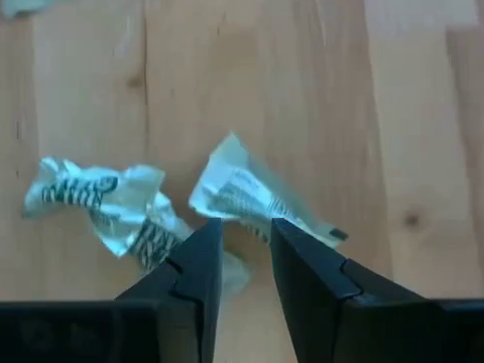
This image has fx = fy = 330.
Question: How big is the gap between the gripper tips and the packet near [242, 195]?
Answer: About 18 millimeters

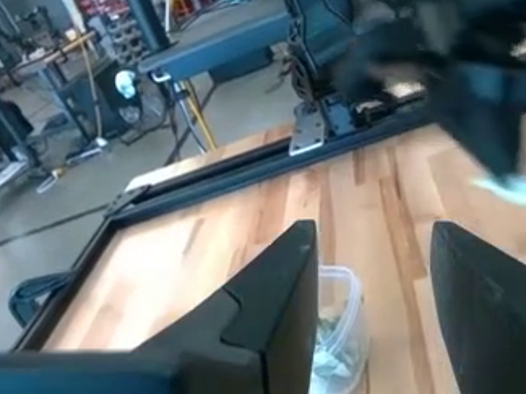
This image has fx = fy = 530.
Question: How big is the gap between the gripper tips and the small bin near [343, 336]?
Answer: About 250 millimeters

